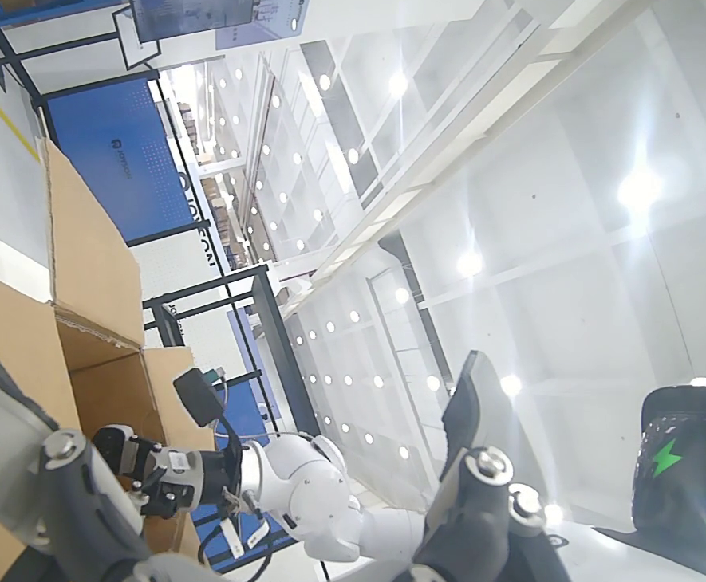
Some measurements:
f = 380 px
Report the depth value at the surface at (397, 52).
A: 25.4 ft B: 17.1 ft
B: 17.1 ft
Let me check the distance from the surface at (83, 52) to the surface at (644, 17).
A: 33.7 ft B: 17.1 ft
B: 17.1 ft
What's the length of the vector from the surface at (53, 277) to the surface at (593, 258)?
A: 38.3 ft B: 8.0 ft C: 17.5 ft
C: 17.5 ft
How far from the camera would you say the surface at (17, 18) is?
A: 10.3 ft B: 7.3 ft C: 5.2 ft
B: 7.3 ft
Of the surface at (242, 214) and the surface at (83, 52), which sits deeper in the scene?
A: the surface at (83, 52) B: the surface at (242, 214)
B: the surface at (242, 214)
In this image, is the surface at (644, 17) over 34 ft away from the camera?
A: No B: Yes
A: No
What distance is there between the surface at (397, 52) and the surface at (17, 18)?
A: 9.1 ft B: 13.8 ft C: 31.5 ft D: 20.8 ft
B: 13.8 ft
For this image, determine the depth of the surface at (593, 258).
A: 15.5 ft B: 9.6 ft C: 6.0 ft D: 25.0 ft
A: 15.5 ft
